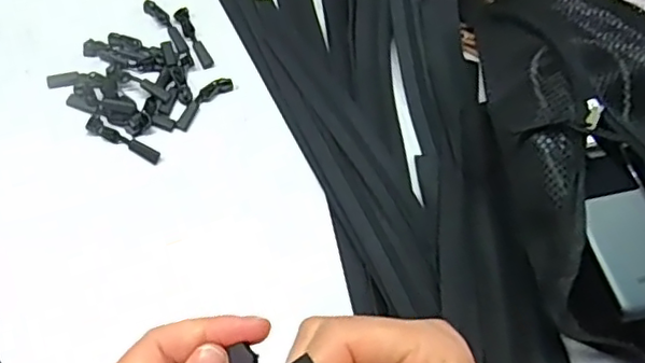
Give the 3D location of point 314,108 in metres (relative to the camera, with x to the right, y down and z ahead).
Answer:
(-0.007, -0.055, 0.457)

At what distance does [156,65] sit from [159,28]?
0.037m

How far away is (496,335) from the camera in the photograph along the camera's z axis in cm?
41.3

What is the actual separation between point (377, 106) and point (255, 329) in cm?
26.1

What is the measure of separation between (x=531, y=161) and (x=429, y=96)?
9.0 cm

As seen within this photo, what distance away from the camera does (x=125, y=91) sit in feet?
1.409

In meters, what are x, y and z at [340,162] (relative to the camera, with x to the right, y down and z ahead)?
(0.011, -0.015, 0.443)

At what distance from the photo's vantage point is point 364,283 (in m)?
0.415

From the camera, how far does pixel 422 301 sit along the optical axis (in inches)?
16.21

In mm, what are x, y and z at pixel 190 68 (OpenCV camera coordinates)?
(-102, -87, 456)

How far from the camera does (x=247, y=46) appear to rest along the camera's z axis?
477mm

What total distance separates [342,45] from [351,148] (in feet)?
0.299

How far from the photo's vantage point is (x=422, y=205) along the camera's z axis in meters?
0.449

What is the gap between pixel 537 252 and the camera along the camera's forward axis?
0.433m

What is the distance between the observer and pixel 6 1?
0.444m

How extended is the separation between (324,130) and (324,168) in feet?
0.096

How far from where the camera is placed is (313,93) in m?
0.462
